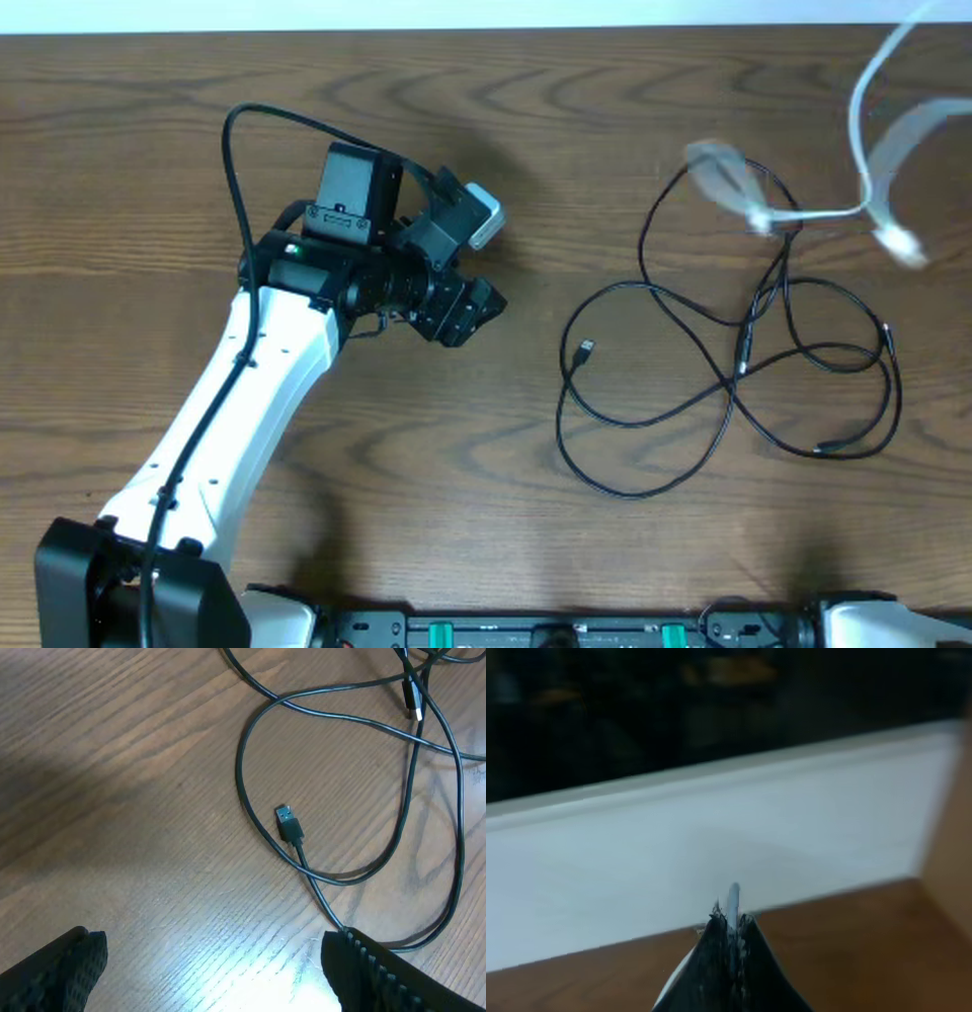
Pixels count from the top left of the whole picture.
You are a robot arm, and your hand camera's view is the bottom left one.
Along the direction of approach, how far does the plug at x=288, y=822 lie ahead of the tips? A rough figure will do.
17 cm
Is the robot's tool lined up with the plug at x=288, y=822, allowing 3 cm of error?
no
